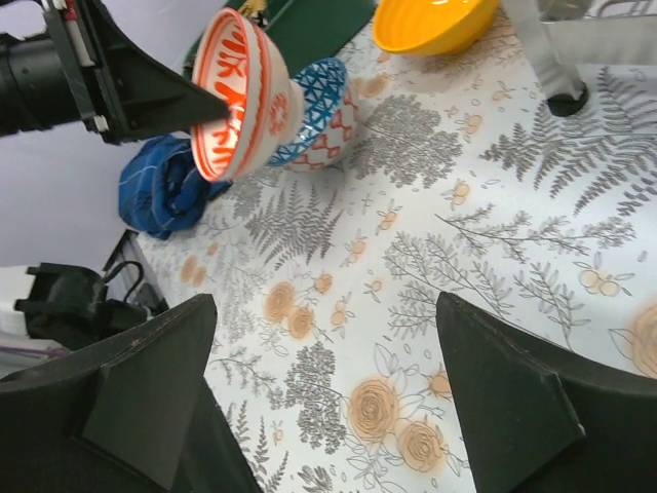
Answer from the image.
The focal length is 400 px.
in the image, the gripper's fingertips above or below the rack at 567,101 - below
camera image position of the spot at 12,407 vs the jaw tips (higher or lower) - lower
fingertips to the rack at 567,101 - 21.4 cm
